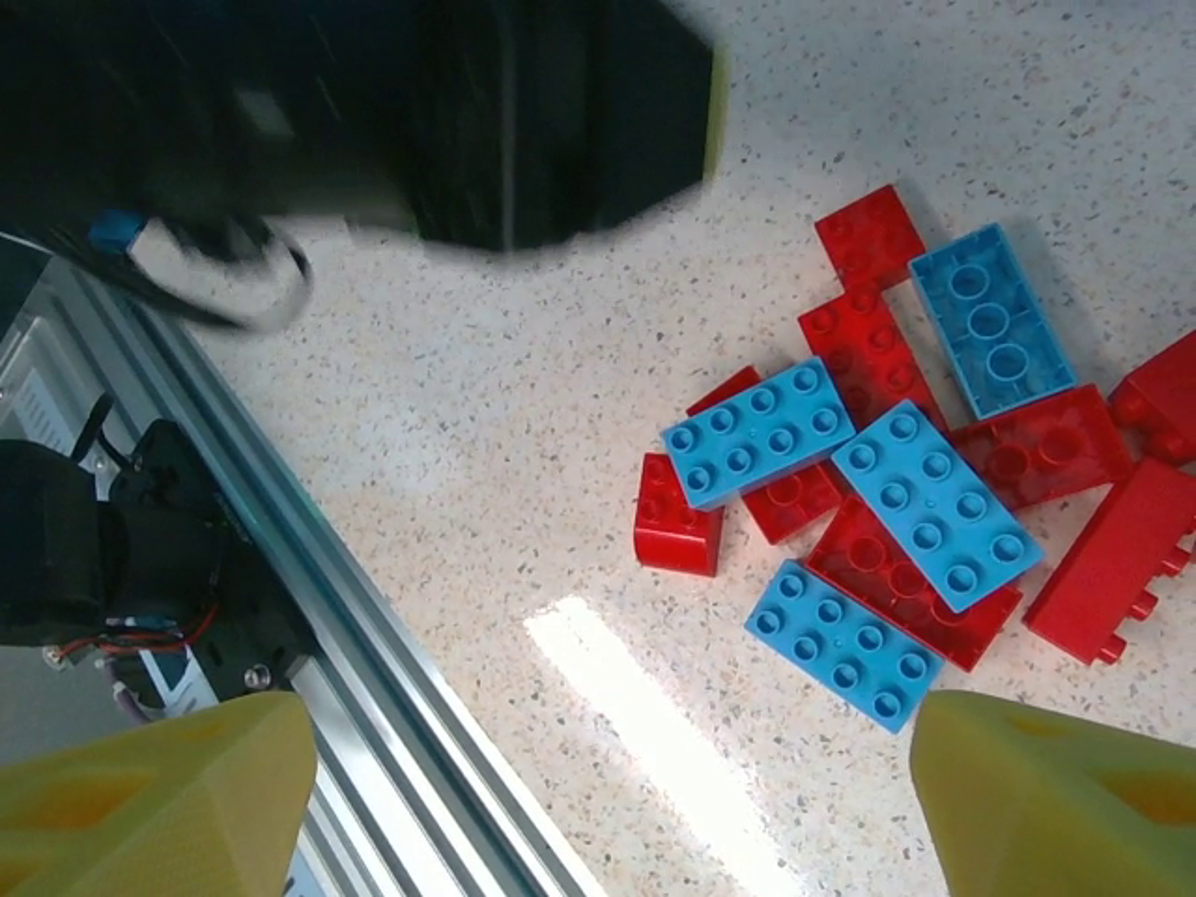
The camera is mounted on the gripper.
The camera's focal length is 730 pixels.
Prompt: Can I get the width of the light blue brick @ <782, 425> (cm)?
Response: Approx. 3.3 centimetres.

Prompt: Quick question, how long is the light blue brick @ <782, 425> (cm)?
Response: Approx. 6.2 centimetres.

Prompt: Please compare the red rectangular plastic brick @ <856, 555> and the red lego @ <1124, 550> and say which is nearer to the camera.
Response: The red lego.

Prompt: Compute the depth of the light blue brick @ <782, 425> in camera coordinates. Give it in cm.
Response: Approx. 25.8 centimetres.

